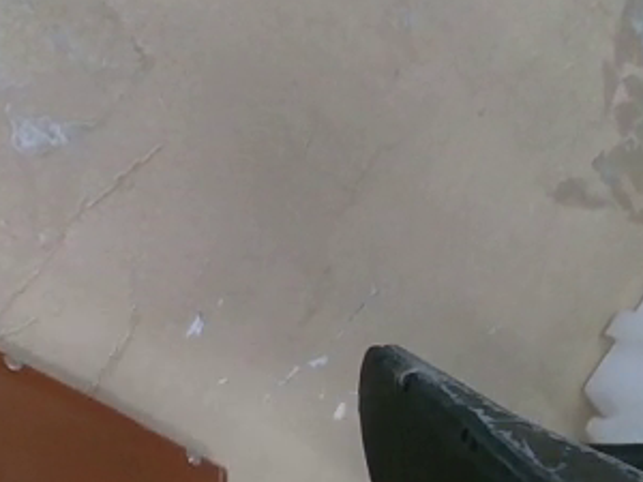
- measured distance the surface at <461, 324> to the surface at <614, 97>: 13.3 cm.
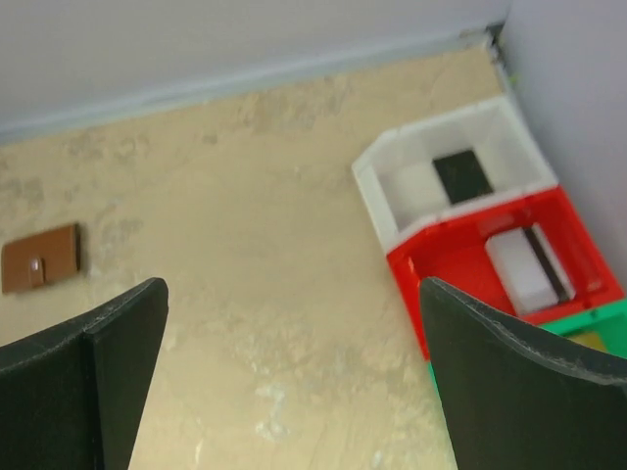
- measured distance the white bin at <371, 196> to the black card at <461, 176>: 12.2 cm.
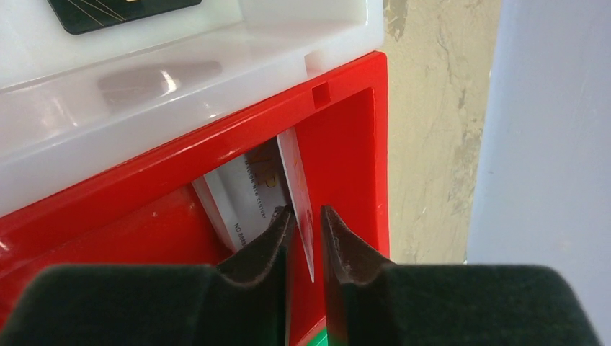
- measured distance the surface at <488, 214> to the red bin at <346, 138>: 49.2 cm.
